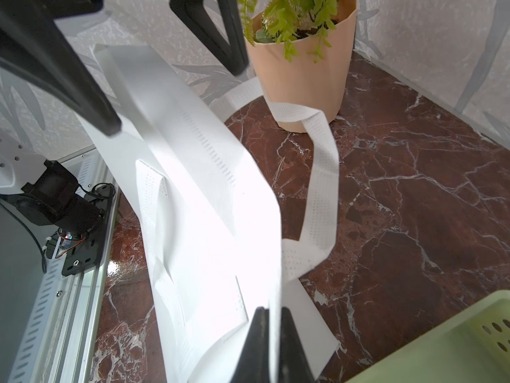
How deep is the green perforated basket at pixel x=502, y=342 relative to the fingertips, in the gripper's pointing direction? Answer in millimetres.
About 64 mm.
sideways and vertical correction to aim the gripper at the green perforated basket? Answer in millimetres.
220 mm to the right and 122 mm down.
